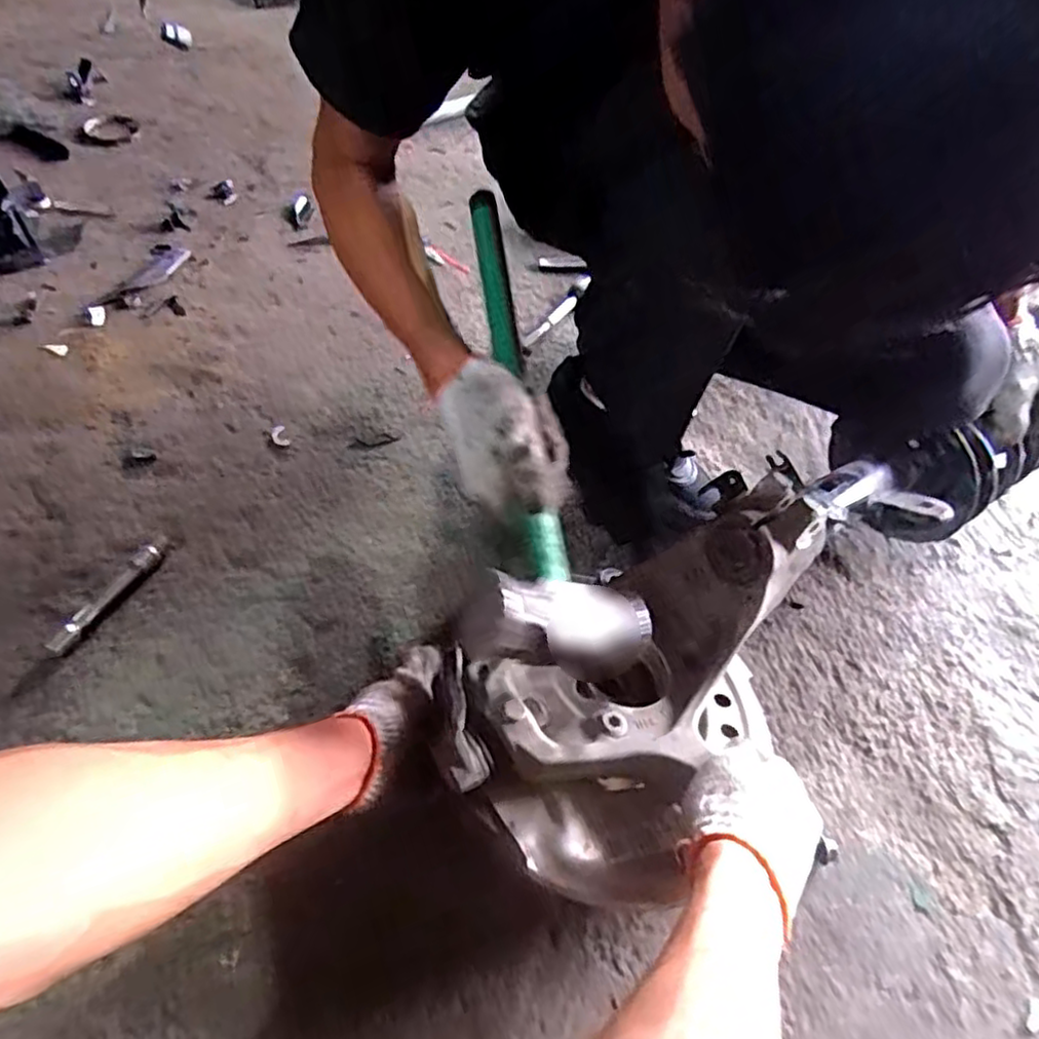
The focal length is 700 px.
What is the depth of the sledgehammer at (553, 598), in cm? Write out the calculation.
Opposite edges: (492, 193), (483, 660)
Actual size parallel to the image plane: about 32.6 cm
Size in pixels = sqrt((492 - 483)^2 + (660 - 193)^2) = 467 px
Distance from the camera = focal length * actual size / size in pixels = 700 * 32.6 / 467 = 48.9 cm
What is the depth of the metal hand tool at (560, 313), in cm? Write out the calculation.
Opposite edges: (590, 277), (525, 351)
Actual size parallel to the image plane: about 13.2 cm
Size in pixels = sqrt((590 - 525)^2 + (351 - 277)^2) = 98 px
Distance from the camera = focal length * actual size / size in pixels = 700 * 13.2 / 98 = 94.3 cm
